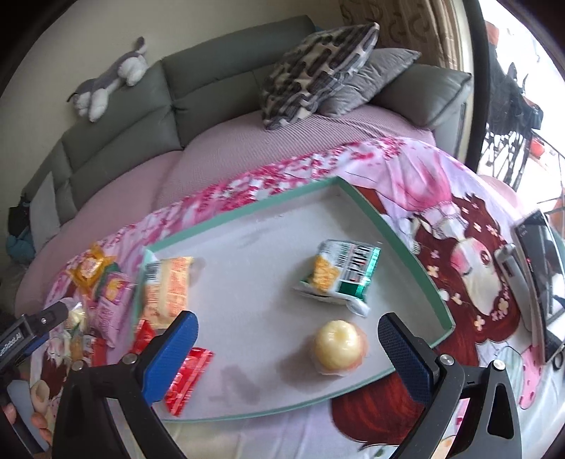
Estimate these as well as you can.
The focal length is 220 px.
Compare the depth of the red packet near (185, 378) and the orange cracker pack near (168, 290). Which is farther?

orange cracker pack

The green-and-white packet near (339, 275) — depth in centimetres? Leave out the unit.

17.8

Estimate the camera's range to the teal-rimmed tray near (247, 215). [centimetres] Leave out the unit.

28.3

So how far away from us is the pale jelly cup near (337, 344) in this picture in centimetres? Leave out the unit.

13.5

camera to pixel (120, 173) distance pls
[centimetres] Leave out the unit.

76.8

